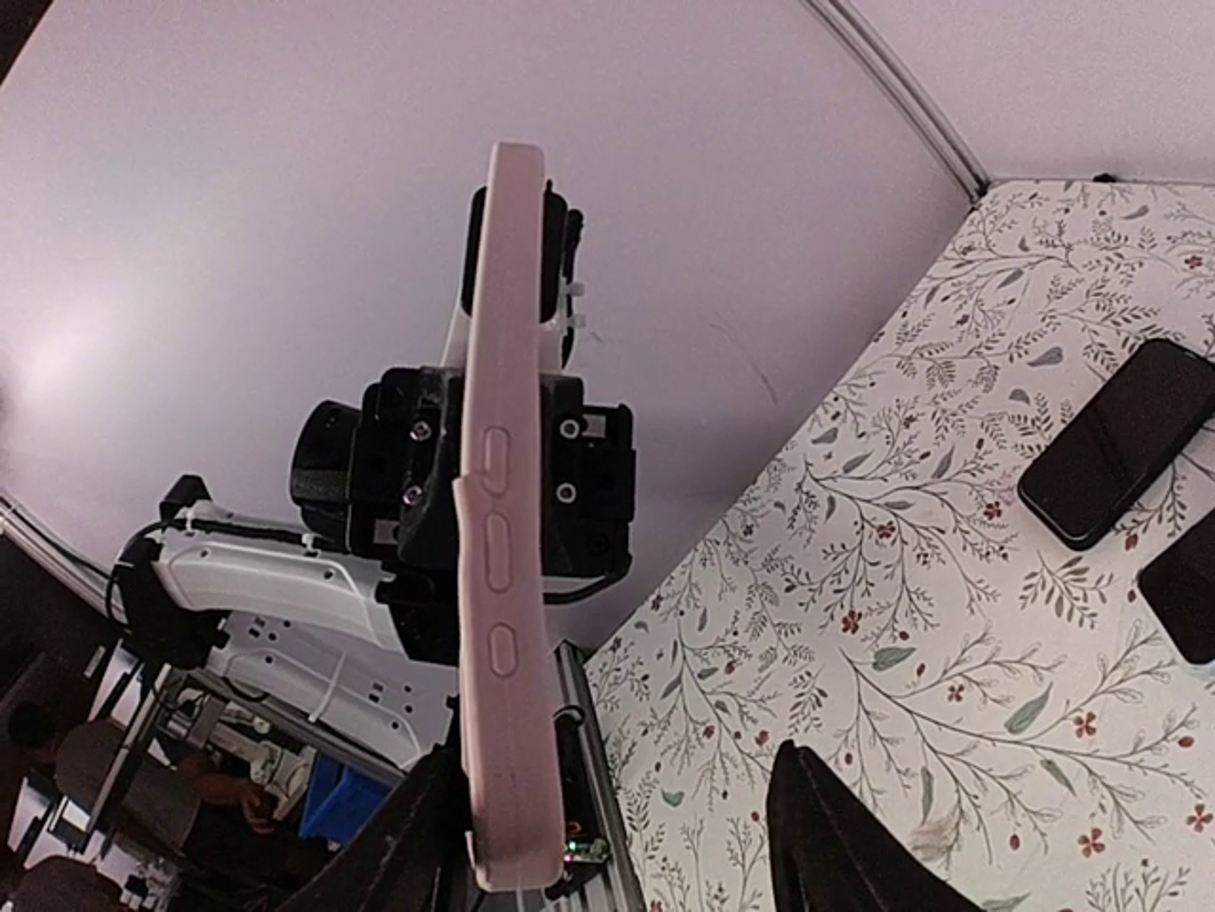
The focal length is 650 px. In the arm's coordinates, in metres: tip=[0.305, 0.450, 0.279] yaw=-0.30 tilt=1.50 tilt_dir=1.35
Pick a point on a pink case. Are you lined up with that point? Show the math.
Pink case: at (507, 673)
Spot straight below the gripper: (619, 784)
Gap right in the picture ~ 0.006 m, ignoring height (the point only appears left of the landing spot because of the viewpoint)
Gap up in the picture ~ 0.005 m
Picture right, in the arm's axes = (cos(yaw), sin(yaw)) = (cos(-0.30), sin(-0.30)) = (0.955, -0.296)
Picture up, in the arm's axes = (-sin(yaw), cos(yaw)) = (0.296, 0.955)
Move = gap right * picture right + gap up * picture up = 0.006 * (0.955, -0.296) + 0.005 * (0.296, 0.955) = (0.007, 0.003) m
Goal = tip + move = (0.305, 0.450) + (0.007, 0.003) = (0.312, 0.453) m
Distance to move = sqrt(0.007**2 + 0.003**2) = 0.008 m
Lined up (within 0.02 m)? 0.008 < 0.02, so yes
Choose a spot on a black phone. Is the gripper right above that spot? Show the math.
Black phone: at (1141, 418)
Spot straight below the gripper: (619, 784)
Gap right in the picture ~ 0.180 m
Gap up in the picture ~ 0.211 m
Picture right, in the arm's axes = (cos(yaw), sin(yaw)) = (cos(-0.30), sin(-0.30)) = (0.955, -0.296)
Picture up, in the arm's axes = (-sin(yaw), cos(yaw)) = (0.296, 0.955)
Move = gap right * picture right + gap up * picture up = 0.180 * (0.955, -0.296) + 0.211 * (0.296, 0.955) = (0.234, 0.148) m
Goal = tip + move = (0.305, 0.450) + (0.234, 0.148) = (0.539, 0.598) m
Distance to move = sqrt(0.234**2 + 0.148**2) = 0.277 m
Lined up (within 0.02 m)? 0.277 >= 0.02, so no
